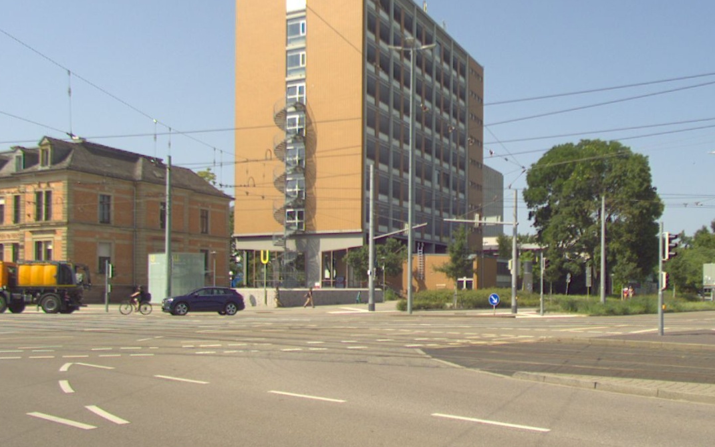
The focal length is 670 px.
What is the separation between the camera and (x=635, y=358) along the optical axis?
48.2 ft

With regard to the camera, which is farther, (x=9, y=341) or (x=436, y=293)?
(x=436, y=293)

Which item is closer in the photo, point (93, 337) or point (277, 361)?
point (277, 361)

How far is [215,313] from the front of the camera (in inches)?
1499

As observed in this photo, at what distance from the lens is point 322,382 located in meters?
10.9

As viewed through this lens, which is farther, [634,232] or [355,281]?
[634,232]

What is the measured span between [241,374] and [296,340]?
853 cm

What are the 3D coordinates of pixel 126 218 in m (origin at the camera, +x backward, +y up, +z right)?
(-61.83, 0.37, -20.71)

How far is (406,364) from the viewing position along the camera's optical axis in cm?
1384

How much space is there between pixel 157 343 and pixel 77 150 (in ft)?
153

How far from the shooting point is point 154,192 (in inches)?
2513

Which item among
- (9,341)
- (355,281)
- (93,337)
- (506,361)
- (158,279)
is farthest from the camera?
(355,281)

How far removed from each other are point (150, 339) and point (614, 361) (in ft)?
45.3

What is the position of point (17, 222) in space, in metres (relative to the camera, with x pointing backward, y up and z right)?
(-61.36, -0.08, -30.00)

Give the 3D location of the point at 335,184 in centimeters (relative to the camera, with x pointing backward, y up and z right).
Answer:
(-7687, 429, -249)

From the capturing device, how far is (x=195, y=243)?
69185 millimetres

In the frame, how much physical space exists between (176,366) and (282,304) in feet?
131

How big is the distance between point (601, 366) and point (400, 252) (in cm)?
6128

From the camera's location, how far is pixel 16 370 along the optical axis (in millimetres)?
12602

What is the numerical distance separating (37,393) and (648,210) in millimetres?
76366

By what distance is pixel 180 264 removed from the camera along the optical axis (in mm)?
54788

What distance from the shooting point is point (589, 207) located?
251ft

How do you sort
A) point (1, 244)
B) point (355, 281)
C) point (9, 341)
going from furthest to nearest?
point (355, 281), point (1, 244), point (9, 341)
